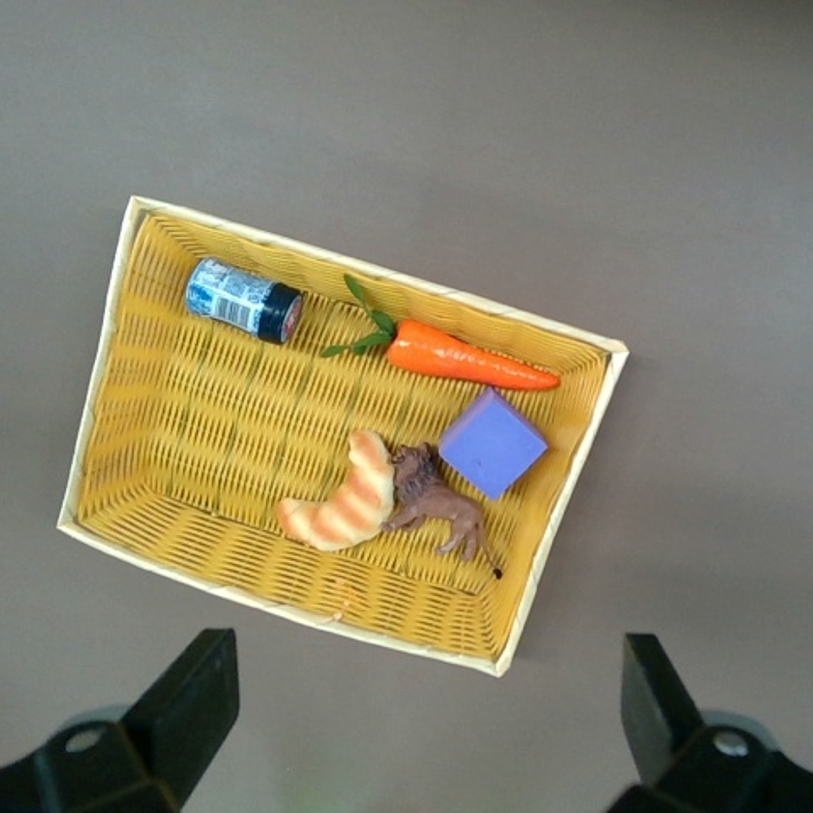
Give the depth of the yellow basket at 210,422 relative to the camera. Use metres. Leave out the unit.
0.568
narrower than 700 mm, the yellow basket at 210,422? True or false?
true
